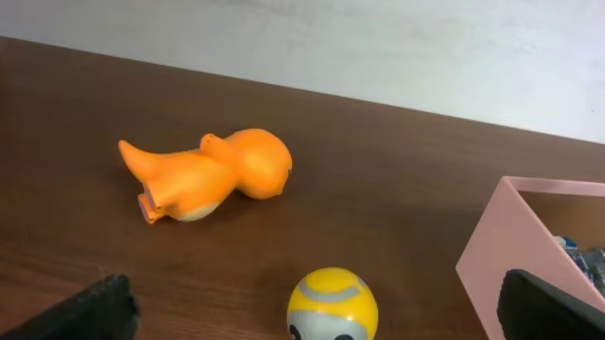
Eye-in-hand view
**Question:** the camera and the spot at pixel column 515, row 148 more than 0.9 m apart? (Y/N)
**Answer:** N

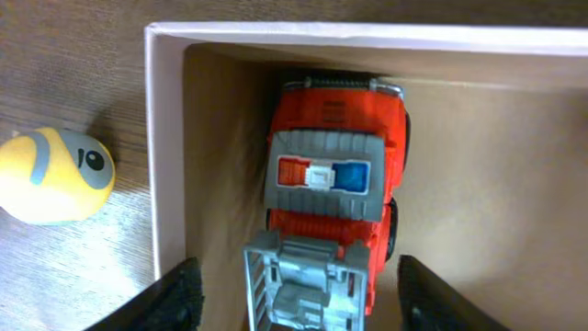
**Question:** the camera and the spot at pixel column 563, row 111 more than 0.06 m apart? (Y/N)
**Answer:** Y

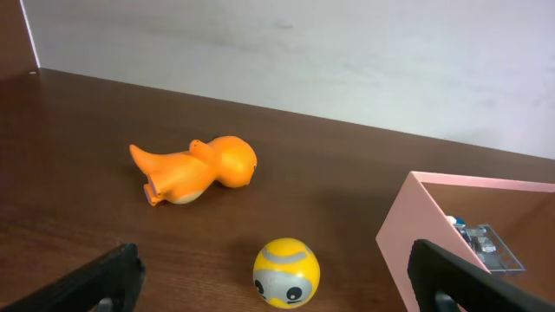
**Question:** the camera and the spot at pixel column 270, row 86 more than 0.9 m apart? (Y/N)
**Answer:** N

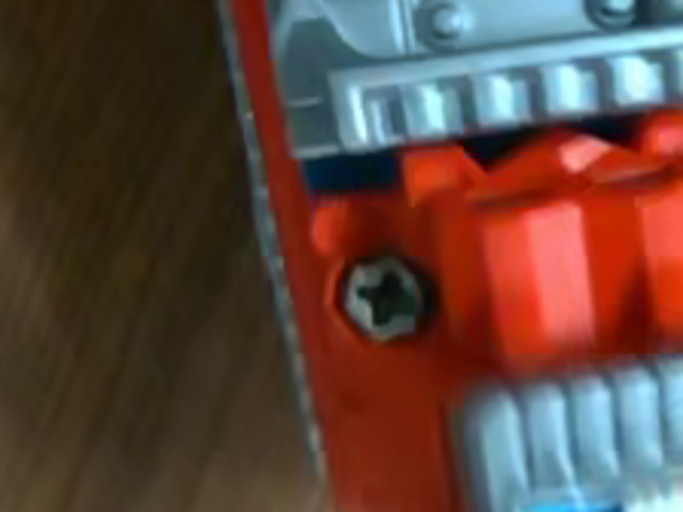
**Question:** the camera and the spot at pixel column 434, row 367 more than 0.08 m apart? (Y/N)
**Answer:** Y

